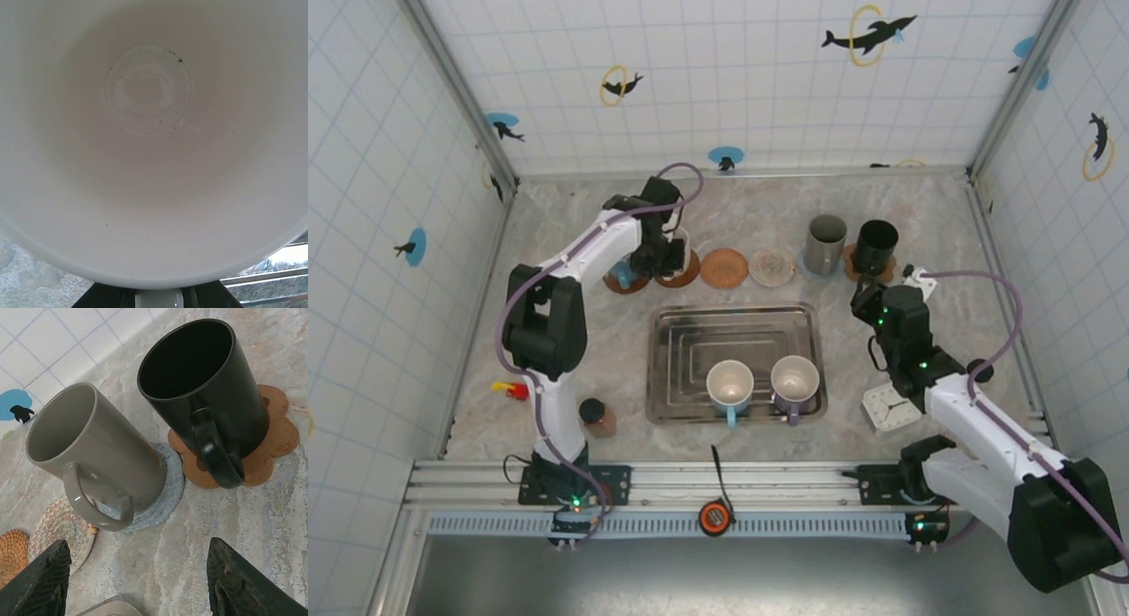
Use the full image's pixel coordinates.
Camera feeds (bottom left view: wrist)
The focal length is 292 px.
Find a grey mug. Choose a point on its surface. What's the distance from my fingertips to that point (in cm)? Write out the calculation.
Where the fingertips would meet: pixel (138, 554), depth: about 9.5 cm
Grey mug: pixel (95, 451), depth: about 22.1 cm
Forward = object depth - fingertip depth = 22.1 - 9.5 = 12.6 cm
Right of the fingertips: about -3.0 cm
Down from the fingertips: about -3.2 cm
Straight-line distance = sqrt(forward^2 + right^2 + down^2) = sqrt(12.6^2 + (-3.0)^2 + (-3.2)^2) = 13.3 cm
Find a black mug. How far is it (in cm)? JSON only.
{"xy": [208, 388], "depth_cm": 19.1}
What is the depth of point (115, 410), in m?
0.245
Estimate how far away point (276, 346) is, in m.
0.305
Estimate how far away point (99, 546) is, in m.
0.303
